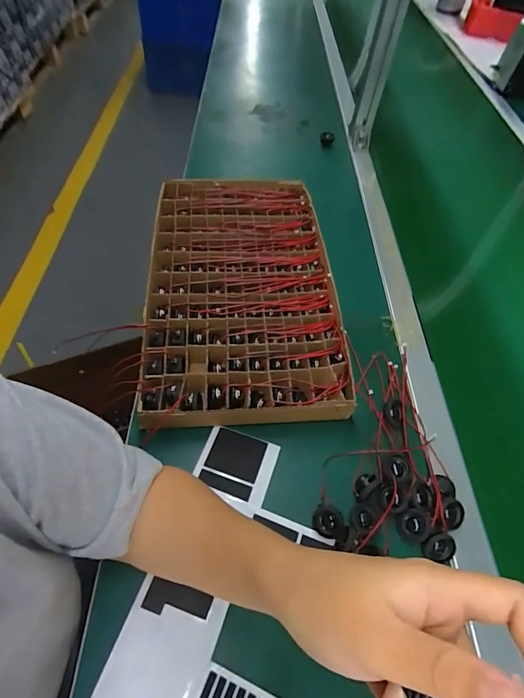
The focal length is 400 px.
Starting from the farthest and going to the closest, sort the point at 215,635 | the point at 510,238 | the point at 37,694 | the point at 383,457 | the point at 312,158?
the point at 510,238
the point at 312,158
the point at 383,457
the point at 215,635
the point at 37,694

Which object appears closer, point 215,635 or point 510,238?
point 215,635

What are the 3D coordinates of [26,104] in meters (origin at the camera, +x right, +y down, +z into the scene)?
(-1.296, -1.347, 2.180)

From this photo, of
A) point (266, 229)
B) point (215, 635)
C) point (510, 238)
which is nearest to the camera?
point (215, 635)

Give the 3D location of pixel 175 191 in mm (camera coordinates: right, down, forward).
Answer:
(-147, -268, 673)

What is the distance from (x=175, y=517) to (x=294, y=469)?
0.184 m

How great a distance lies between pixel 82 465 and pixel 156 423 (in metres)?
0.165

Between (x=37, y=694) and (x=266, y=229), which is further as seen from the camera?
(x=266, y=229)

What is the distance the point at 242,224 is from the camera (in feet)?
2.062

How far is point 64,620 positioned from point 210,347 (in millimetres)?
293

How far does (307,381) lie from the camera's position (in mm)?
463

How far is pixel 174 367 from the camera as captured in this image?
0.483m

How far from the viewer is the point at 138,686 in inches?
12.95

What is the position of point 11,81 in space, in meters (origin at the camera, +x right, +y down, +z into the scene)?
(-1.230, -1.315, 1.946)

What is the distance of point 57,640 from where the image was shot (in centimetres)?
30.0

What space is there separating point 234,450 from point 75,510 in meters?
0.200

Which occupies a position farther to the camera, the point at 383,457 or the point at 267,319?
the point at 267,319

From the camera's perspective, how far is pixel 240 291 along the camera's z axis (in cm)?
54.5

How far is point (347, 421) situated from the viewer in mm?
479

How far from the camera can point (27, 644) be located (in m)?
0.262

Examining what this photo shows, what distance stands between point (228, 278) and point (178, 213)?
16.9 cm

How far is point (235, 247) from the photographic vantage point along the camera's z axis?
59.7 cm

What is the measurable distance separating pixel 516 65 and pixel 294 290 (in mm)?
1177
